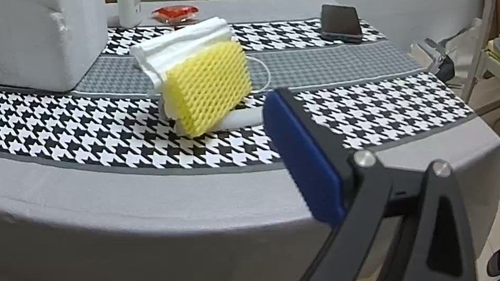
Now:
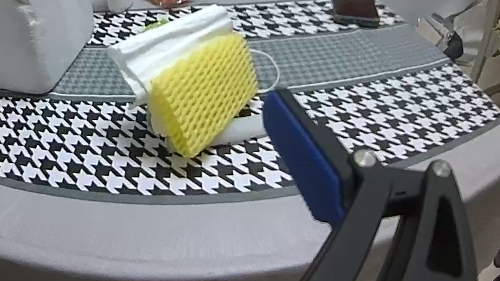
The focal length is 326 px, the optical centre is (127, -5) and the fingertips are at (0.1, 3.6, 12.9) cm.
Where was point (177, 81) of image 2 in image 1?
[187, 73]
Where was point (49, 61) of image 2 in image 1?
[72, 64]
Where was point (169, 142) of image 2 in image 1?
[179, 125]
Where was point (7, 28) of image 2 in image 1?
[39, 33]
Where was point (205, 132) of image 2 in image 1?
[208, 117]
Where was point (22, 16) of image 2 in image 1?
[54, 22]
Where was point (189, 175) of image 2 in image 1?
[195, 153]
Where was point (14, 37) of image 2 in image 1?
[45, 41]
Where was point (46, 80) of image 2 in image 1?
[70, 80]
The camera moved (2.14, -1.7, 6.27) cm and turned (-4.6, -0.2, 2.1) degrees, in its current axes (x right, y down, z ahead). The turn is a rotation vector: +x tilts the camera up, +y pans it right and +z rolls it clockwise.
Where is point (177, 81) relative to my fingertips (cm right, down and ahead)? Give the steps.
In image 1: (187, 73)
Lens distortion: small
Corrected for the turn = (187, 73) rotated by (4.6, 0.2, -2.1) degrees = (190, 44)
Parallax in y = 44 − 81 = -37 px
Pixels from centre = 44 − (-5) = 49 px
Depth = (focal length × move down − pixels from centre × move ahead) / parallax = (326 × (-1.7) − 49 × 6.27) / (-37) = (-554.2 − 307.23) / (-37) = -861.43 / (-37) = 23.3 cm
Right of the camera ≈ 3.7 cm
Down from the camera ≈ 6.4 cm
From the fingertips = (right, down, depth) − fingertips = (3.7, 6.4, 23.3) − (0.1, 3.6, 12.9) = (3.6, 2.8, 10.4) cm
Would closing now pinch that exact spot? no
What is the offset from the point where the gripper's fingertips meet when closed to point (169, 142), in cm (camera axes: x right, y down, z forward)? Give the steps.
In image 1: (179, 125)
Lens distortion: significant, but it mostly cancels in the depth
Corrected for the turn = (179, 125) rotated by (4.6, 0.2, -2.1) degrees = (183, 94)
Parallax in y = 94 − 142 = -48 px
Pixels from centre = 94 − (-5) = 99 px
Depth = (focal length × move down − pixels from centre × move ahead) / parallax = (326 × (-1.7) − 99 × 6.27) / (-48) = (-554.2 − 620.73) / (-48) = -1174.93 / (-48) = 24.5 cm
Right of the camera ≈ 3.5 cm
Down from the camera ≈ 12.0 cm
From the fingertips = (right, down, depth) − fingertips = (3.5, 12.0, 24.5) − (0.1, 3.6, 12.9) = (3.4, 8.4, 11.6) cm
Would closing now pinch that exact spot? no
